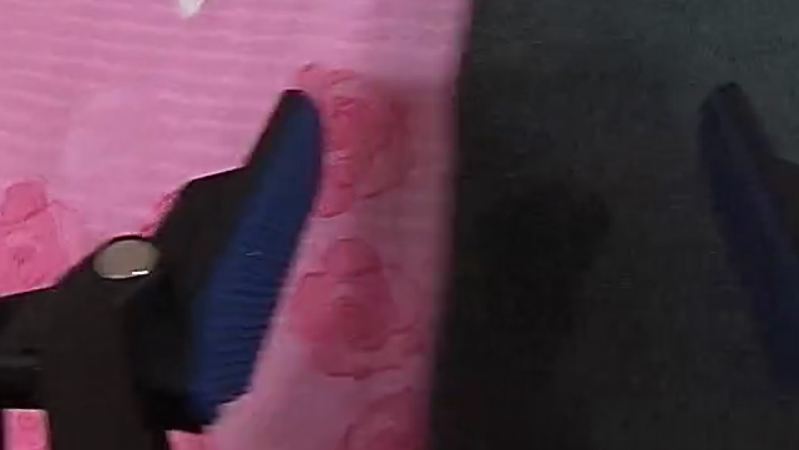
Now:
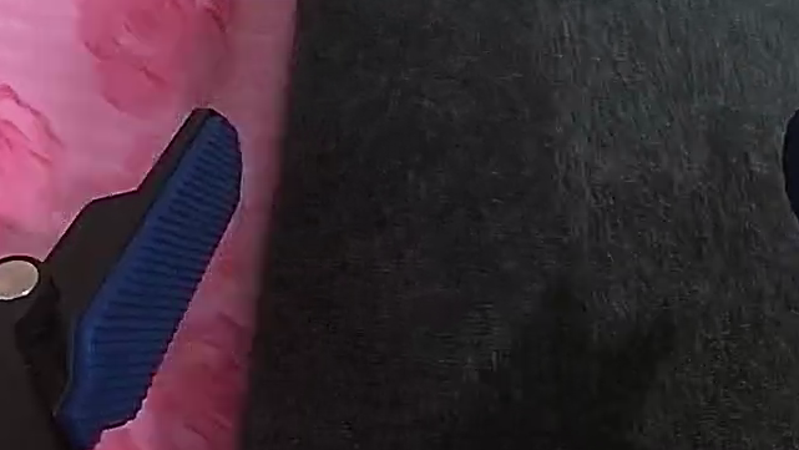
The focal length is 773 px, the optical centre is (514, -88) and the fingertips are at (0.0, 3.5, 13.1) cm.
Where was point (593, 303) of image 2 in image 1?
[721, 342]
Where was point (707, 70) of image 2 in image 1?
out of view
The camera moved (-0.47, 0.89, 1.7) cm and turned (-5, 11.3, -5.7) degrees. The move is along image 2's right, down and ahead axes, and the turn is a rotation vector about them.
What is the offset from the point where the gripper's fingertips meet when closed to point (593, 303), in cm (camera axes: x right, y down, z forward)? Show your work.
Same point in image 1: (721, 342)
Lens distortion: too large to triangulate
Estimated depth ≈ 11.7 cm
Right of the camera ≈ 1.3 cm
Down from the camera ≈ 6.5 cm
From the fingertips = (right, down, depth) - fingertips = (1.3, 6.5, 11.7) - (0.0, 3.5, 13.1) = (1.3, 3.0, -1.4) cm
Between the fingers? no
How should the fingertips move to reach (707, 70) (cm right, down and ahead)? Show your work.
Same point in image 1: out of view, so can't triangulate
Estimated depth ≈ 14.3 cm
Right of the camera ≈ 3.7 cm
Down from the camera ≈ 3.0 cm
From the fingertips = (right, down, depth) - fingertips = (3.7, 3.0, 14.3) - (0.0, 3.5, 13.1) = (3.7, -0.5, 1.2) cm
Between the fingers? maybe
